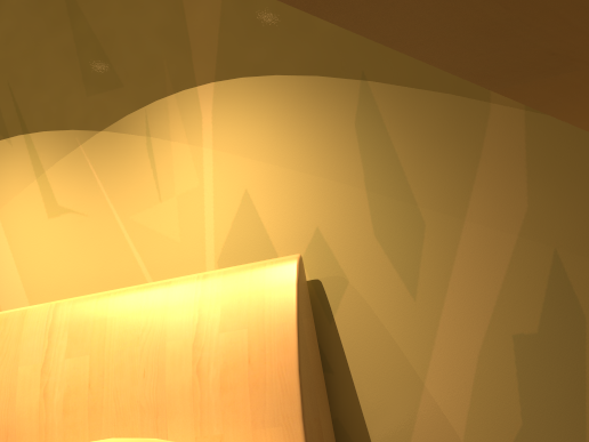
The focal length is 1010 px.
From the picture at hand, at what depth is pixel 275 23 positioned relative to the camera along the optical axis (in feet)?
8.21

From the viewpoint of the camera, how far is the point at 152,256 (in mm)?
2662

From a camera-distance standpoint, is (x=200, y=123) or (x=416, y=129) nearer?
(x=416, y=129)

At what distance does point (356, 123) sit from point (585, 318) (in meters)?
0.70

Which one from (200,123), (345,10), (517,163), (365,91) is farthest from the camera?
(200,123)

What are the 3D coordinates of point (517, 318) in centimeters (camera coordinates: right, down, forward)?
(50, 22, 226)

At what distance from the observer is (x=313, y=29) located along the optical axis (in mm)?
2460

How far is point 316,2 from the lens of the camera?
1.31 feet

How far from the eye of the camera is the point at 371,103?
7.88 ft

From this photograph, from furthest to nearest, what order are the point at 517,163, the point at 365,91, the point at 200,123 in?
the point at 200,123
the point at 365,91
the point at 517,163

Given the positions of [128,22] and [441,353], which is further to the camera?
[128,22]

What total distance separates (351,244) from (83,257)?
773 millimetres

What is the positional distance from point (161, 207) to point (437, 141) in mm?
761

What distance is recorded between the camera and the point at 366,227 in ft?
7.91

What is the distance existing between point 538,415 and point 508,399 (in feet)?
0.24

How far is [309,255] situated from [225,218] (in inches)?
9.8

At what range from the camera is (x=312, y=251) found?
247 centimetres

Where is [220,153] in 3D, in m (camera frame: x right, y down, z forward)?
(-0.19, -0.17, 2.57)

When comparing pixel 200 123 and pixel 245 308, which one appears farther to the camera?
pixel 200 123

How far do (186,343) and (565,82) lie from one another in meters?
1.84

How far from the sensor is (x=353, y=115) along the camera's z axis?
242 centimetres

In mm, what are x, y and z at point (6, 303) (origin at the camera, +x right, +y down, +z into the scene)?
(-801, 229, 2863)

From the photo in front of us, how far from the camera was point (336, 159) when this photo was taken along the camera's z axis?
8.01 feet
